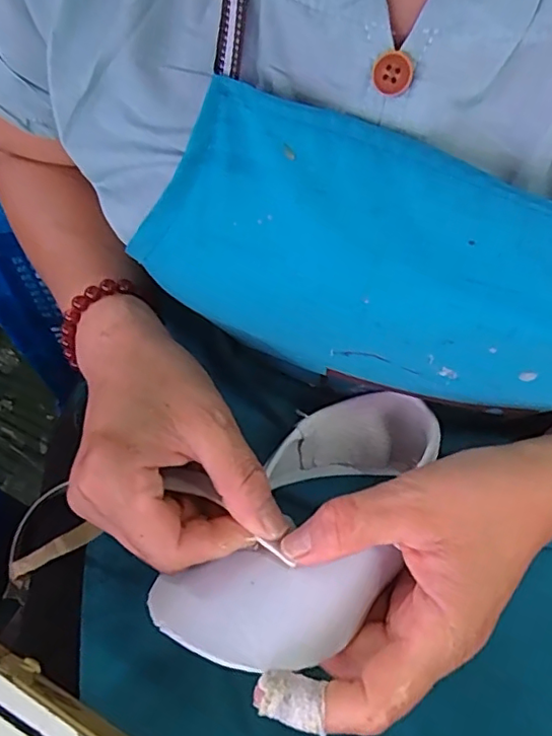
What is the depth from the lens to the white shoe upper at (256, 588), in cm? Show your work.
Edges: (426, 404), (196, 654)
Physical span across the line of sight ≈ 15.9 cm
Span in the image = sqrt((426 - 196)^2 + (654 - 404)^2) = 340 px
Focal length ≈ 580 px
Distance = focal length * physical span / span in the image = 580 * 15.9 / 340 = 27.1 cm
